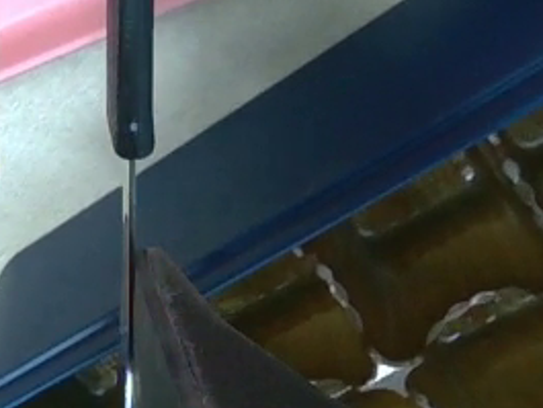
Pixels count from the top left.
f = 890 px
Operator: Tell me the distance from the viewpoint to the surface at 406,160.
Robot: 170 millimetres
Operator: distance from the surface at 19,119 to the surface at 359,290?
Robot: 91 millimetres
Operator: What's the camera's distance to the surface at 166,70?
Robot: 215 millimetres
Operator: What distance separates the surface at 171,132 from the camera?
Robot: 223 millimetres
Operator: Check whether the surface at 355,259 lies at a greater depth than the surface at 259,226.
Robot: Yes
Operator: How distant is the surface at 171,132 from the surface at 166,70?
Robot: 17 millimetres
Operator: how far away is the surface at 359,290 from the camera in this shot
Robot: 204 millimetres
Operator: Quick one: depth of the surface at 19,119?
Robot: 216 millimetres
